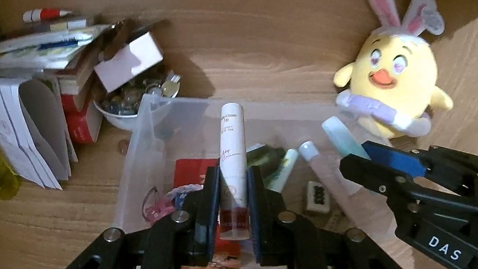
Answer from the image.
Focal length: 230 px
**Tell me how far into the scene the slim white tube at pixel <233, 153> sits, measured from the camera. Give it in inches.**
~4.9in

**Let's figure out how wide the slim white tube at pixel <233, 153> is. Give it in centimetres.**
~1.3cm

